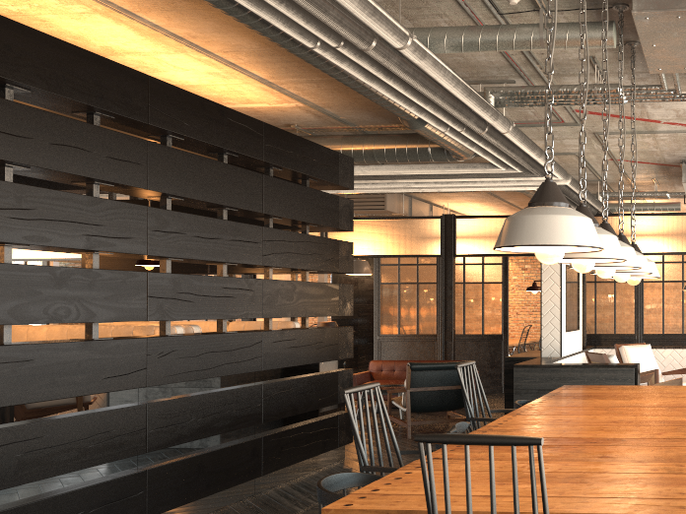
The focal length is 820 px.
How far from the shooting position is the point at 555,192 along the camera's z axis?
103 inches

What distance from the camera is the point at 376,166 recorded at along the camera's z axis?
8.63 m

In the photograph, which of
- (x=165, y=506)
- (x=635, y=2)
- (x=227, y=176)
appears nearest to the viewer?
(x=635, y=2)

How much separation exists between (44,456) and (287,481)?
2.48 meters

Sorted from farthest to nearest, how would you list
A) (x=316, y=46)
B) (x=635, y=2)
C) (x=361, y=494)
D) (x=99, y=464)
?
(x=99, y=464)
(x=316, y=46)
(x=635, y=2)
(x=361, y=494)

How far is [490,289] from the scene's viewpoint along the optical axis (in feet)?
43.3

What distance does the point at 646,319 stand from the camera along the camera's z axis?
1210 cm

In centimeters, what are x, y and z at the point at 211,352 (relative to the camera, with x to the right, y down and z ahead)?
(-81, 64, 607)

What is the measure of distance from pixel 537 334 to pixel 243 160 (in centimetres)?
1101

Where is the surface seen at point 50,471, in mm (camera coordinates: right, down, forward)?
(-1371, 1086, 4855)

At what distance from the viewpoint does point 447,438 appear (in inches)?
86.7

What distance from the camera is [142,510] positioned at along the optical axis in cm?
543

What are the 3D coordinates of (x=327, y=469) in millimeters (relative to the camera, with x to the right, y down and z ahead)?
(-121, 1802, 7396)

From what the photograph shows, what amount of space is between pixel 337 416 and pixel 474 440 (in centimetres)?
557

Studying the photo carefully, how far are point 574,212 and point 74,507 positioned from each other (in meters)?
3.47

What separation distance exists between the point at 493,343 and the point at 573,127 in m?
6.01

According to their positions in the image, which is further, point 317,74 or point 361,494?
point 317,74

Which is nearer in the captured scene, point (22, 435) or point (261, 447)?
point (22, 435)

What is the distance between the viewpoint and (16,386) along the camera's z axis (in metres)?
4.69

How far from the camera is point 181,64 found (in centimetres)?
667

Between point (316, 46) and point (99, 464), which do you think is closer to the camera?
point (316, 46)

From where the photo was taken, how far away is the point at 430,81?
5232mm

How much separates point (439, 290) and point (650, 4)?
975 cm
